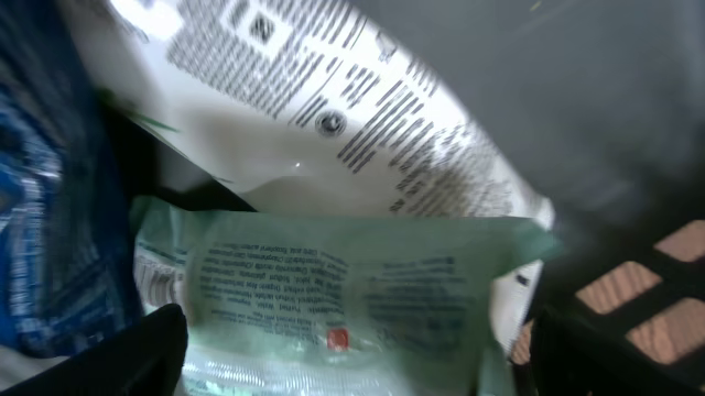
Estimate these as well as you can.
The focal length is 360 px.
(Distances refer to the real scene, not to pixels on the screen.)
(1) How far does point 669,202 sit from point 545,268?
Solution: 2 inches
(2) Distance, point 399,21 to point 560,251?
Solution: 4 inches
(3) Guess how far point 399,21 is from the lens.
Solution: 5 inches
(4) closest to cam between point 685,285 and point 560,251?
Solution: Point 685,285
(5) Find the depth of point 603,239.
Solution: 6 inches
(6) What's the depth to point 545,268?
Solution: 6 inches
(7) From this vantage point, how far off is point 605,130?
Solution: 6 inches
(8) From this vantage point, how far off is point 669,202?
Solution: 6 inches
